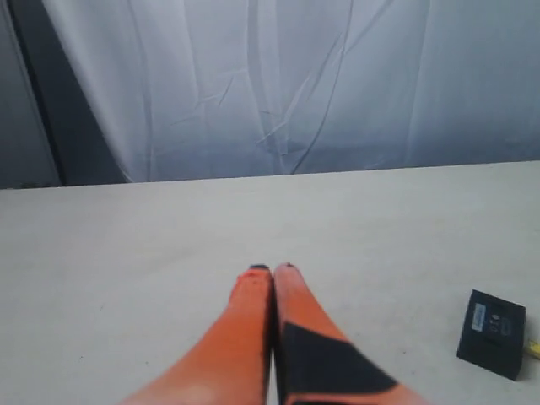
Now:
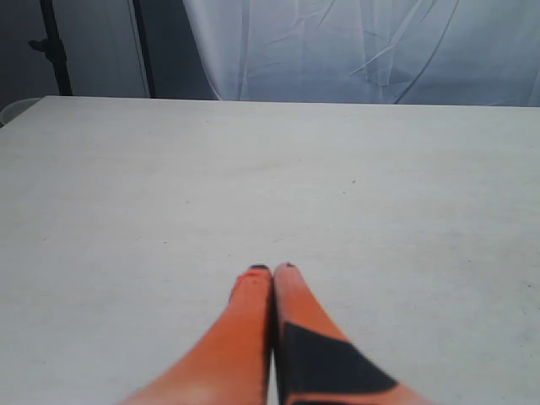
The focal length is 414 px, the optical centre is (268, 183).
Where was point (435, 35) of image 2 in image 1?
[321, 110]
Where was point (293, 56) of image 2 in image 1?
[197, 134]
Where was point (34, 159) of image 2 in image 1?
out of view
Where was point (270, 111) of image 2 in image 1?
[179, 192]
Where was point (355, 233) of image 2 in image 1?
hidden
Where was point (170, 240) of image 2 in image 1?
[82, 357]
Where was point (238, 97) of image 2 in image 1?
[147, 176]
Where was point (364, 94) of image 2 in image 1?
[267, 163]
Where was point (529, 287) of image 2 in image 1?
[403, 355]
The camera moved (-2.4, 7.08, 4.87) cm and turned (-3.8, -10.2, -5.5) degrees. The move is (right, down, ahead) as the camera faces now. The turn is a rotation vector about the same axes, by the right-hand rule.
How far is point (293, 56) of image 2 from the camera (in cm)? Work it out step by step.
Same point in image 1: (197, 134)
Lens distortion: small
Corrected for the turn = (197, 134) rotated by (3.8, 10.2, 5.5) degrees = (277, 104)
Parallax in y = 104 - 56 = 48 px
Pixels from centre = 104 - 183 = -79 px
Depth = (focal length × move down - pixels from centre × move ahead) / parallax = (414 × 7.08 - (-79) × 4.87) / 48 = (2931.12 - (-384.73)) / 48 = 3315.85 / 48 = 69.1 cm
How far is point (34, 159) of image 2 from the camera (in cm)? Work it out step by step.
Same point in image 1: out of view, so can't triangulate
Estimated depth ≈ 50.7 cm
